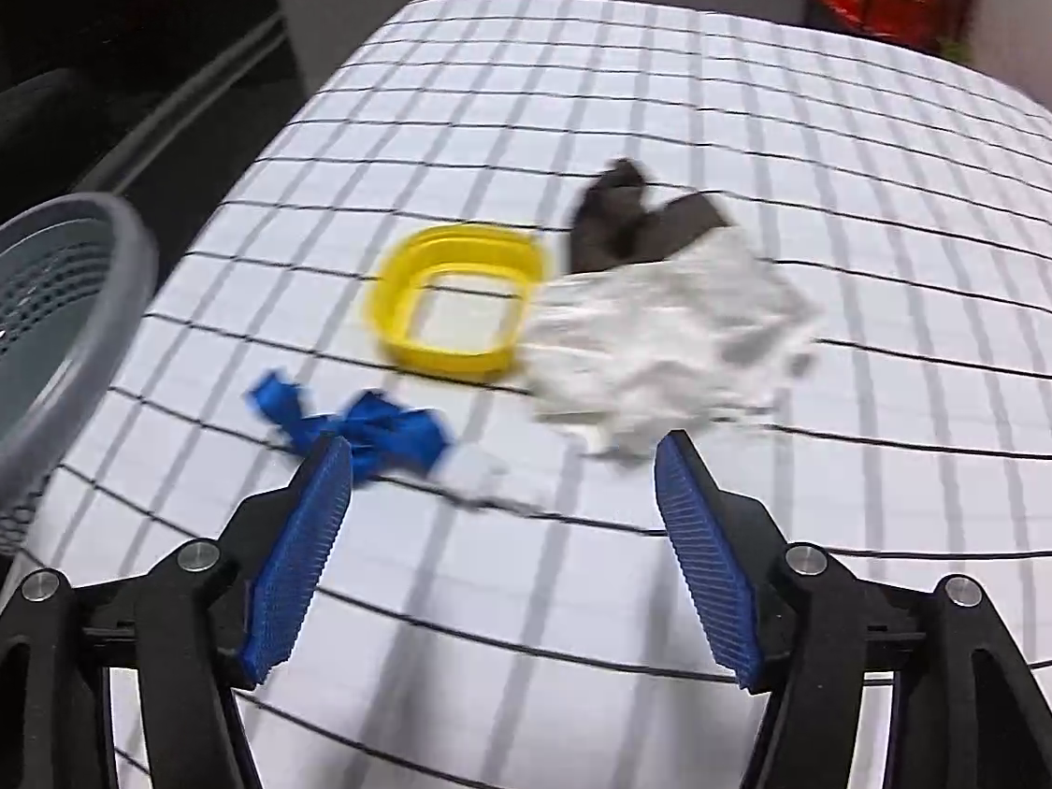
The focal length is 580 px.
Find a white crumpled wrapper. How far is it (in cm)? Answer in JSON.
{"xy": [669, 337], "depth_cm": 19.0}
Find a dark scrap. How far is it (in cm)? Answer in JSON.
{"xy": [630, 215], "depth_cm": 22.5}
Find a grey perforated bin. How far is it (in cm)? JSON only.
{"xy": [31, 271], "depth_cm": 35.2}
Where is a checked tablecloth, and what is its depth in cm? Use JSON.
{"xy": [873, 195], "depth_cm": 28.7}
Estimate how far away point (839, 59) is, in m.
0.409
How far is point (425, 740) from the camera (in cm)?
13.8
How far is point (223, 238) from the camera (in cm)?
30.6
